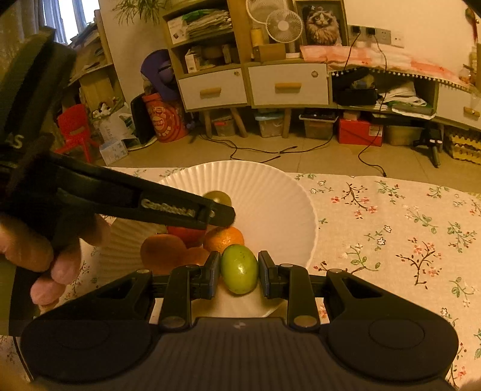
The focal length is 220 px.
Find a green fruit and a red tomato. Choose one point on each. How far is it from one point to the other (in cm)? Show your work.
Green fruit: at (239, 268), depth ≈ 13.3 cm
Red tomato: at (192, 238), depth ≈ 20.2 cm
Offset across the image ≈ 4.4 cm
Depth offset = 20.2 - 13.3 = 6.9 cm
Straight-line distance = √(offset across the image² + depth offset²) = √(4.4² + 6.9²) = 8.2 cm
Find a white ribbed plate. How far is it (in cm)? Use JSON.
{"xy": [276, 219], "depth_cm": 20.7}
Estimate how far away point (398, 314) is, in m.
0.048
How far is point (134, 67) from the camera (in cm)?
134.0
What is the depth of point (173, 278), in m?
0.085
